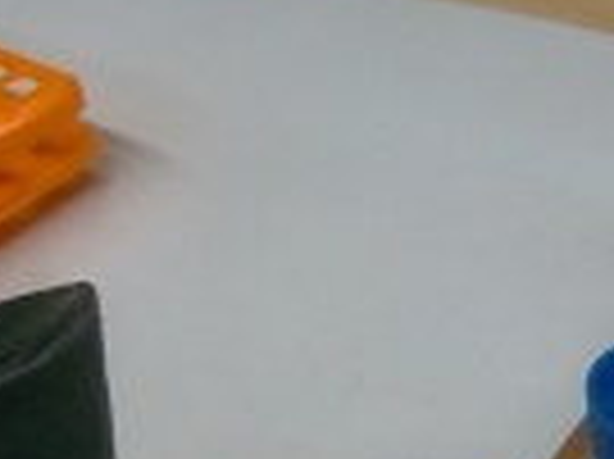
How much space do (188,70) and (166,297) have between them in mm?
164

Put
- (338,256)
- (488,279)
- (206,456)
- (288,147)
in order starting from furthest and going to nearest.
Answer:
(288,147)
(338,256)
(488,279)
(206,456)

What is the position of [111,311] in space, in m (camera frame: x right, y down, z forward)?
(-0.067, 0.029, 0.367)

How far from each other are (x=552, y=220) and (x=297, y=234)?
95 millimetres

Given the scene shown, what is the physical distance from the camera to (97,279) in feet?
1.256

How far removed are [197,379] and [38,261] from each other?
0.102 metres

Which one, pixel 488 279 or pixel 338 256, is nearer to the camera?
pixel 488 279

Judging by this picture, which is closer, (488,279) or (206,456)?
(206,456)

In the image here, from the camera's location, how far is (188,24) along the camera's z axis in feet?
1.766

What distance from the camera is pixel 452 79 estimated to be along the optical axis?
442 mm

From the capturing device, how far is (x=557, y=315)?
12.32 inches

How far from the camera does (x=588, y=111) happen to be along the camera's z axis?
399 mm

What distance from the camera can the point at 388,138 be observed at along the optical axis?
416mm

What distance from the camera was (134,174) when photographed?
17.06 inches

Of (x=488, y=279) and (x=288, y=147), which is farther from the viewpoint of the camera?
(x=288, y=147)

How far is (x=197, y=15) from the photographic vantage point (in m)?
0.542

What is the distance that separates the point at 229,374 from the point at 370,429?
5.5 centimetres

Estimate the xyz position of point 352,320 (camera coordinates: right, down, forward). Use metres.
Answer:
(0.016, 0.031, 0.334)

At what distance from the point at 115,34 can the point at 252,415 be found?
0.964 feet

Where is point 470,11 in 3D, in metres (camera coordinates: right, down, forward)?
(0.082, -0.108, 0.487)

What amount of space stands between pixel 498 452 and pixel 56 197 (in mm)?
232

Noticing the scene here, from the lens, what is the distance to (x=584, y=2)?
0.515 metres

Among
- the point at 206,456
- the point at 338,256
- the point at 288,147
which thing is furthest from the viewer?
the point at 288,147
